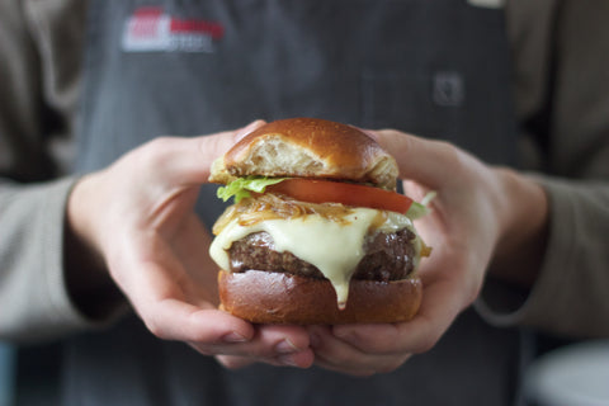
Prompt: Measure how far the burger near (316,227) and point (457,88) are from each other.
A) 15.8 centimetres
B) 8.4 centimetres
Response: A

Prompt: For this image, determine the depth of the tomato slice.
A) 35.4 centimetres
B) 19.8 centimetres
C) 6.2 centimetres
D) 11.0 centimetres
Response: A

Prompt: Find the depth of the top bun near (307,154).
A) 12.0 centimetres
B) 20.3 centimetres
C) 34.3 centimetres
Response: C

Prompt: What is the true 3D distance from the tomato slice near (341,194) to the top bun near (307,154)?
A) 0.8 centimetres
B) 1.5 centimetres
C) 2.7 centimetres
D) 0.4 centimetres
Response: C

